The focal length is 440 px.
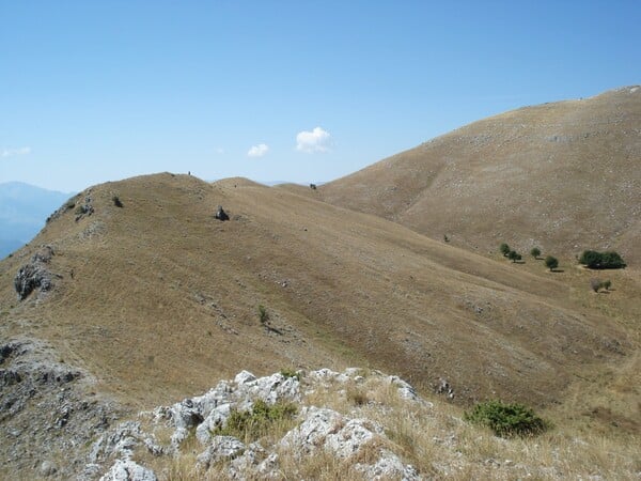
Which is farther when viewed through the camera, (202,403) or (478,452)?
(202,403)

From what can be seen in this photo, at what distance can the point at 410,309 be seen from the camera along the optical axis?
43.2 meters

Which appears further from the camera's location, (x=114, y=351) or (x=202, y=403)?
(x=114, y=351)

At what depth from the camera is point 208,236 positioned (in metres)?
47.1

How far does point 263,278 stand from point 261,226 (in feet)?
37.1

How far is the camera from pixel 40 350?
23.5m

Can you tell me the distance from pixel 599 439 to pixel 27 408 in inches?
890

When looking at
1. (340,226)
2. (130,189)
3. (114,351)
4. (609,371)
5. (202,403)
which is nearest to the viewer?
(202,403)

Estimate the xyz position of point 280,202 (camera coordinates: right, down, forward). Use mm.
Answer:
(-6452, -6108, 71562)

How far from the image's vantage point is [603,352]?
45000mm

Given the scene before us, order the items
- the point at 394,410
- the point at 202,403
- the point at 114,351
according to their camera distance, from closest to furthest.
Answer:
1. the point at 394,410
2. the point at 202,403
3. the point at 114,351

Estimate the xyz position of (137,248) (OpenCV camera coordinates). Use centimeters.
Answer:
(-1625, 71, 3941)

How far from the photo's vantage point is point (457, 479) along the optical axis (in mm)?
7930

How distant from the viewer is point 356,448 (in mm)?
8516

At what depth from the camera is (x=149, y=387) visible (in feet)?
71.3

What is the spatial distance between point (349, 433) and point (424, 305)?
37.5 m

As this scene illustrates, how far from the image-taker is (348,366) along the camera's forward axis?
32.4 metres

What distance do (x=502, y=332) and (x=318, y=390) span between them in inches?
1427

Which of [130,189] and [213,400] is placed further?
[130,189]

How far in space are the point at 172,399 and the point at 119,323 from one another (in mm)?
9778

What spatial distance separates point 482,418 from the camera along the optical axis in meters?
13.6

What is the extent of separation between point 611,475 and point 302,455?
5.74 meters

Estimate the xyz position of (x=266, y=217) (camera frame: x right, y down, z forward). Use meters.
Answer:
(-6.88, -2.93, 56.66)
